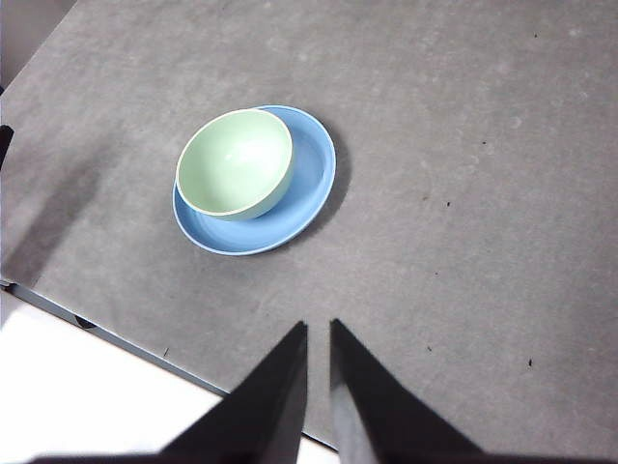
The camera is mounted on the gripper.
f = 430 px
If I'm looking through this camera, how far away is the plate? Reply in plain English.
Relative to the camera, the plate sits at a depth of 489 mm.
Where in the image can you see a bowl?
column 235, row 162
